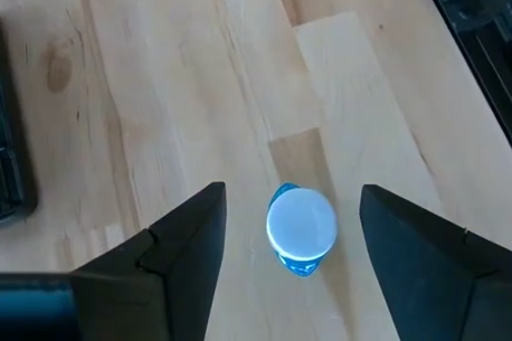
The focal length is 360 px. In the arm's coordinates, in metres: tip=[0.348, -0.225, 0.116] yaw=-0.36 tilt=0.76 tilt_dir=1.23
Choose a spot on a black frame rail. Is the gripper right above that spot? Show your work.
Black frame rail: pixel (500, 63)
Where the gripper would land: (291, 210)
Offset right in the image ≈ 0.136 m
Offset up in the image ≈ 0.107 m
Image right, in the arm's axes = (cos(yaw), sin(yaw)) = (cos(-0.36), sin(-0.36)) = (0.936, -0.352)
Image up, in the arm's axes = (-sin(yaw), cos(yaw)) = (0.352, 0.936)
Move = offset right * image right + offset up * image up = 0.136 * (0.936, -0.352) + 0.107 * (0.352, 0.936) = (0.165, 0.052) m
New position = tip + move = (0.348, -0.225) + (0.165, 0.052) = (0.513, -0.173) m
Length of the move = sqrt(0.165^2 + 0.052^2) = 0.173 m
Lined up (within 0.02 m)? 0.173 >= 0.02, so no
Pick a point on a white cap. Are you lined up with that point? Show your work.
White cap: pixel (303, 226)
Where the gripper would land: (291, 210)
Offset right in the image ≈ 0.003 m
Offset up in the image ≈ -0.005 m
Image right, in the arm's axes = (cos(yaw), sin(yaw)) = (cos(-0.36), sin(-0.36)) = (0.936, -0.352)
Image up, in the arm's axes = (-sin(yaw), cos(yaw)) = (0.352, 0.936)
Move = offset right * image right + offset up * image up = 0.003 * (0.936, -0.352) + (-0.005) * (0.352, 0.936) = (0.001, -0.006) m
New position = tip + move = (0.348, -0.225) + (0.001, -0.006) = (0.349, -0.231) m
Length of the move = sqrt(0.001^2 + (-0.006)^2) = 0.006 m
Lined up (within 0.02 m)? 0.006 < 0.02, so yes
